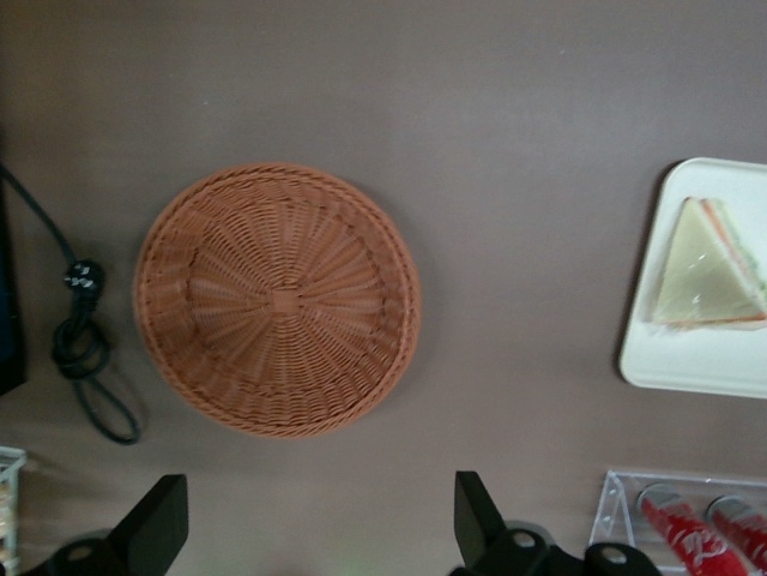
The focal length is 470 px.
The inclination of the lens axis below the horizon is 77 deg.
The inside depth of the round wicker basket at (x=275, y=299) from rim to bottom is 4.3 centimetres.
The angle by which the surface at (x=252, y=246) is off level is 3 deg.
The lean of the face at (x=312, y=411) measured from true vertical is 41 deg.
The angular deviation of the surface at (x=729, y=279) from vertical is 88 deg.
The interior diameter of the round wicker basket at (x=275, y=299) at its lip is 27.5 centimetres.
